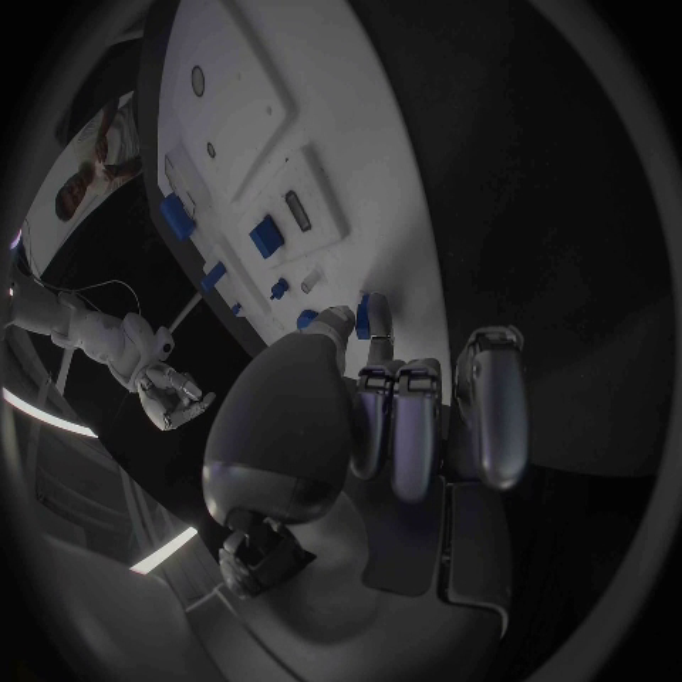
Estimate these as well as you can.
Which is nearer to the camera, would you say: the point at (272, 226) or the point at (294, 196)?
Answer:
point at (294, 196)
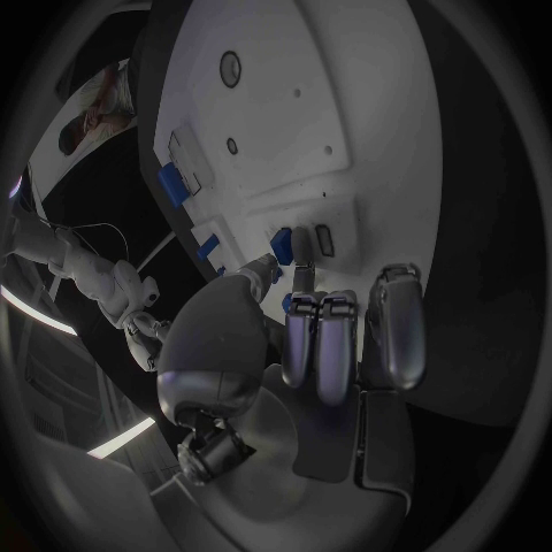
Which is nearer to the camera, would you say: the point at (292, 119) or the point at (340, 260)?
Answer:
point at (292, 119)
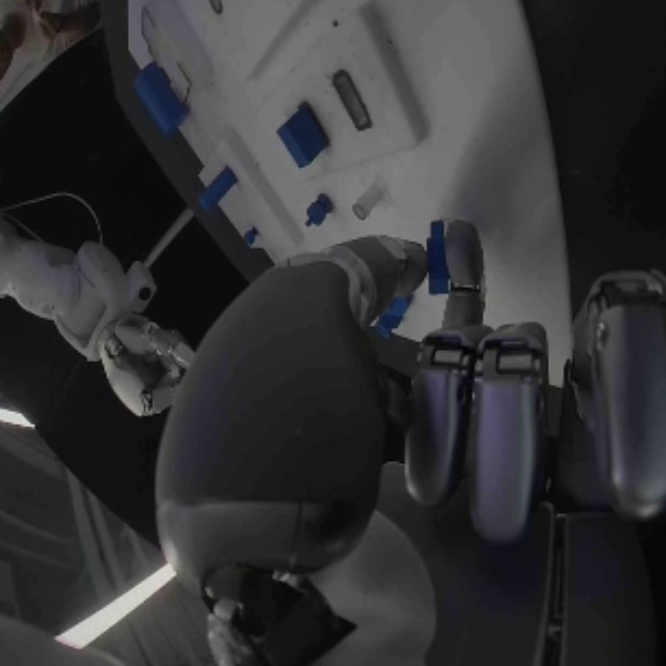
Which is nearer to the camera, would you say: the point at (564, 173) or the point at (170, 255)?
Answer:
point at (564, 173)
